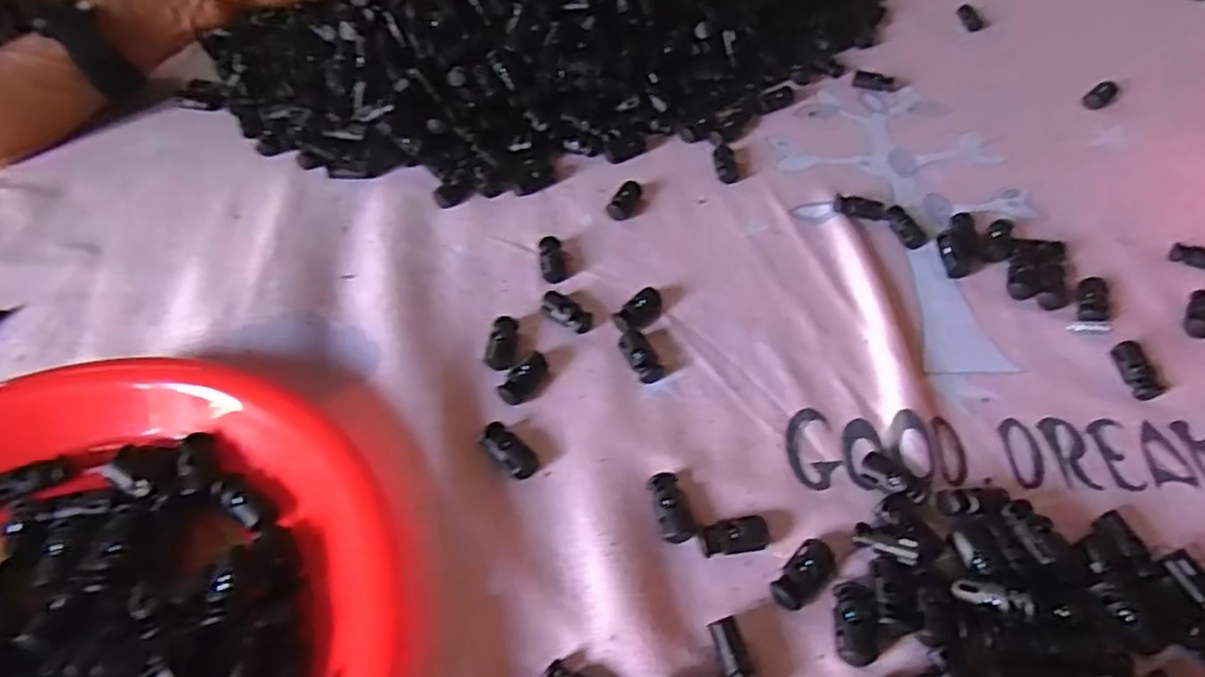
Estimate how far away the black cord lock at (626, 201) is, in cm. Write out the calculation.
Endpoints: (638, 182), (613, 220)
Real size ≈ 2.6 cm
Apparent size = √((638 - 613)² + (220 - 182)²) = 45 px
Focal length ≈ 700 px
Depth = focal length · real size / apparent size = 700 · 2.6 / 45 = 40.4 cm
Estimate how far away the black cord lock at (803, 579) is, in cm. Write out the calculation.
Endpoints: (828, 545), (779, 605)
Real size ≈ 3.0 cm
Apparent size = √((828 - 779)² + (605 - 545)²) = 77 px
Depth = focal length · real size / apparent size = 700 · 3.0 / 77 = 27.3 cm
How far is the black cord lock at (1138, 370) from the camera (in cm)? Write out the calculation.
Endpoints: (1119, 342), (1154, 398)
Real size ≈ 3.1 cm
Apparent size = √((1154 - 1119)² + (398 - 342)²) = 66 px
Depth = focal length · real size / apparent size = 700 · 3.1 / 66 = 32.9 cm
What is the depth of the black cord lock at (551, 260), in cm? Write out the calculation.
Endpoints: (549, 235), (556, 283)
Real size ≈ 2.6 cm
Apparent size = √((556 - 549)² + (283 - 235)²) = 49 px
Depth = focal length · real size / apparent size = 700 · 2.6 / 49 = 37.1 cm
